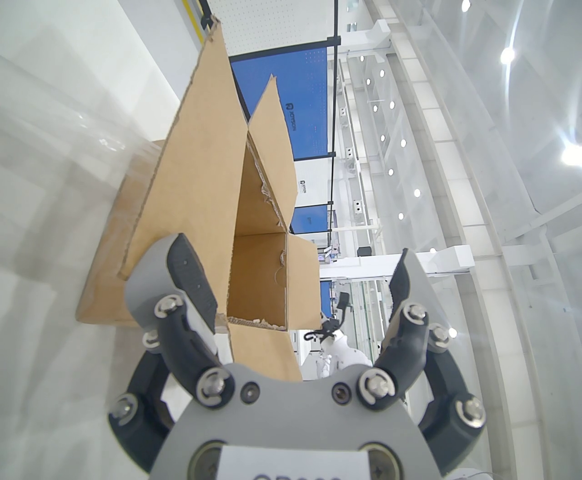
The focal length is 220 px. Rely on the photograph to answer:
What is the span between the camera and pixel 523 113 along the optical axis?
10.566 ft

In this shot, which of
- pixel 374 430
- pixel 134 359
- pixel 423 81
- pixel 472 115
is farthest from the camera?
pixel 423 81

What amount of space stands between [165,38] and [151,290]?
190.5 cm

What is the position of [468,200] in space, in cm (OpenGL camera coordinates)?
(350.1, 81.3, -433.6)

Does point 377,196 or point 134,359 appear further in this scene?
point 377,196

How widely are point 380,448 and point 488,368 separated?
587.2 centimetres

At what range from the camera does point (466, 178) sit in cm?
443.9

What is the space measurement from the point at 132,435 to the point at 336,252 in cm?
641.1

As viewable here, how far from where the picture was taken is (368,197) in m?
6.611

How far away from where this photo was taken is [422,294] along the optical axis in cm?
9.1

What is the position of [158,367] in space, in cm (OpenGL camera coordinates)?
(-5.1, -4.7, -7.8)

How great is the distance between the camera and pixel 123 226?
0.235 metres

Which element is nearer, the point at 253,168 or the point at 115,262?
the point at 115,262

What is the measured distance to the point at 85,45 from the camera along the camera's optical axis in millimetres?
216

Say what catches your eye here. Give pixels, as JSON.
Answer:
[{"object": "box", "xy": [205, 173]}]

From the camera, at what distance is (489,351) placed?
3909mm

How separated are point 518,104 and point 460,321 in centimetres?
423.4

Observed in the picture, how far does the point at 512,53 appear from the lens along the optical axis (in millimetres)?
3141
